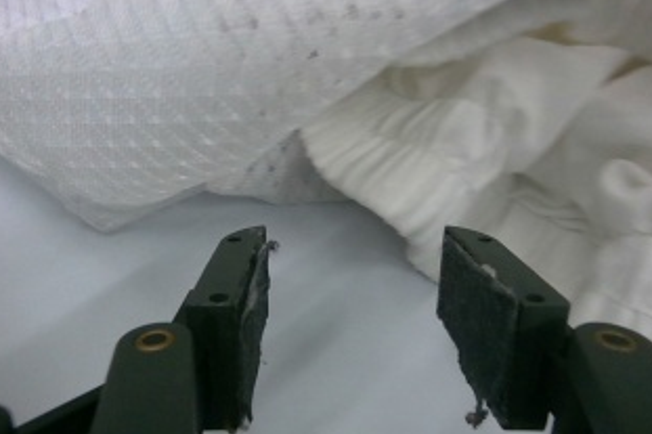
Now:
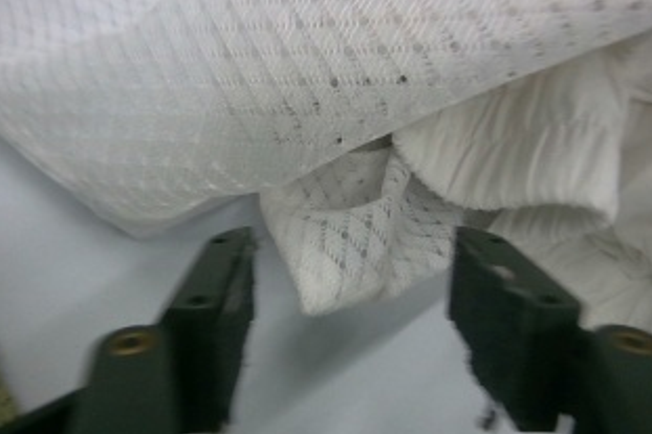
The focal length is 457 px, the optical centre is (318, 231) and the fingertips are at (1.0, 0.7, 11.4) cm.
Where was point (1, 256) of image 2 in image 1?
out of view
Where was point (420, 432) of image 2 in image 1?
[408, 429]
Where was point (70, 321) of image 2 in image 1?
[33, 334]
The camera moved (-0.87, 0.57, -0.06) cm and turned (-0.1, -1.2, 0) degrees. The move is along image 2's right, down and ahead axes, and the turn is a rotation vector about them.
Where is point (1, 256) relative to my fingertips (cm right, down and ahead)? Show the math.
Same point in image 1: out of view, so can't triangulate
Estimated depth ~ 14.2 cm
Right of the camera ~ -10.0 cm
Down from the camera ~ 0.8 cm
Offset = (right, down, depth) - fingertips = (-10.0, 0.8, 14.2) - (1.0, 0.7, 11.4) = (-11.0, 0.1, 2.8) cm
Between the fingers? no
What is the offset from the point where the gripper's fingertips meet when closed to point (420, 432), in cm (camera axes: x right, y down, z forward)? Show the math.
Same point in image 1: (408, 429)
Lens distortion: small
Corrected for the turn = (408, 429) rotated by (0.1, 1.2, 0) degrees = (418, 429)
Parallax in y = 429 - 432 = -3 px, too small to triangulate
Estimated depth ~ 12.9 cm
Right of the camera = (x - centre x) * depth / focal length = (420 - 318) * 12.9 / 457 = 2.9 cm
Down from the camera = (y - centre y) * depth / focal length = (432 - 231) * 12.9 / 457 = 5.7 cm
Offset = (right, down, depth) - fingertips = (2.9, 5.7, 12.9) - (1.0, 0.7, 11.4) = (1.9, 5.0, 1.5) cm
Between the fingers? no
